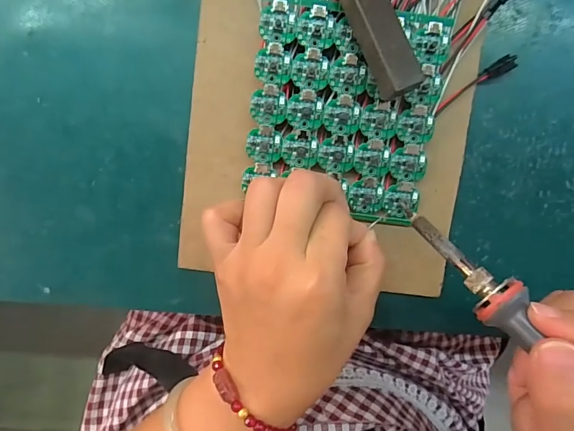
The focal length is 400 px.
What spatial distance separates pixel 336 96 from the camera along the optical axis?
0.771 ft

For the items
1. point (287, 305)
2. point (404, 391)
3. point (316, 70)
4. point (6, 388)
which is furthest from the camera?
point (6, 388)

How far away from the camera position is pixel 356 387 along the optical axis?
0.304 m

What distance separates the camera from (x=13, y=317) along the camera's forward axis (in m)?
1.094

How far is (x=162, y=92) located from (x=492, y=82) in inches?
7.92

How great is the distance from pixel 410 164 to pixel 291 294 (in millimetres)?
114

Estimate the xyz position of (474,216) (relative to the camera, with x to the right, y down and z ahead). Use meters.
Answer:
(0.121, 0.001, 0.258)

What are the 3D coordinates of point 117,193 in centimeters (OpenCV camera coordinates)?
(-10.7, -1.4, 25.8)

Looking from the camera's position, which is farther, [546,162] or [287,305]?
[546,162]

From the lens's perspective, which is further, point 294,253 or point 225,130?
point 225,130

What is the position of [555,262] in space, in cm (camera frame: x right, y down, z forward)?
(17.6, 3.1, 26.1)

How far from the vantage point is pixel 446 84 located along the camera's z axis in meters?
0.243

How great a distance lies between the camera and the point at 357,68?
0.760ft

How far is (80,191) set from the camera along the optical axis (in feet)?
0.844

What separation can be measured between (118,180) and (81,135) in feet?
0.113

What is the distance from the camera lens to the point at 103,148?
0.254 meters

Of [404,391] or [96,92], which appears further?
[404,391]

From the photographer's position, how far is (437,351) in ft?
1.129

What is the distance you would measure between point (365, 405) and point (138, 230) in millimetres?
203

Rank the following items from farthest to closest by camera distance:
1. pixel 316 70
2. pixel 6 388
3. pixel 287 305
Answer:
pixel 6 388 > pixel 316 70 > pixel 287 305

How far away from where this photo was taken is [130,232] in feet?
0.851

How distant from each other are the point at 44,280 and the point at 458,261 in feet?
0.828

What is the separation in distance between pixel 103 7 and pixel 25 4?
0.152 ft
